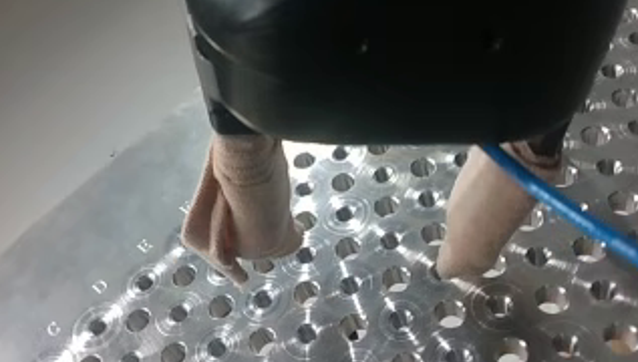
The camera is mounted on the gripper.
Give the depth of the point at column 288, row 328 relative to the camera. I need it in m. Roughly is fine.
Around 0.18 m
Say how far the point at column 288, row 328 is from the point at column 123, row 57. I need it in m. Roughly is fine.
Around 1.49 m
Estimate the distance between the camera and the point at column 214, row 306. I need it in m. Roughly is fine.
Around 0.20 m
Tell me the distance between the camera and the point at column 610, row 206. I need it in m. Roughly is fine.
Around 0.18 m
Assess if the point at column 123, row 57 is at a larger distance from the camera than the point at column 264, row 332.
Yep
